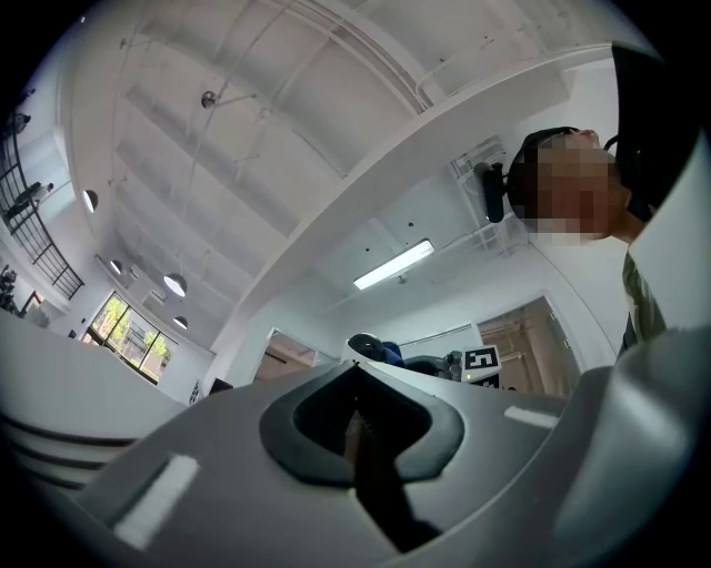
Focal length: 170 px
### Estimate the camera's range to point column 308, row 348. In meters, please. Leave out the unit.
3.018

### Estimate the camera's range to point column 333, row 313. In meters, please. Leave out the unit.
3.773

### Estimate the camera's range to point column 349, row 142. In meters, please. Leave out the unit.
1.774

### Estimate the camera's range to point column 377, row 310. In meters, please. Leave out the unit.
3.409

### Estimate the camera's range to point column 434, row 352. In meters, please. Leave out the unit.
2.142

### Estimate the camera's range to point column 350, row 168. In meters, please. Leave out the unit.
2.034

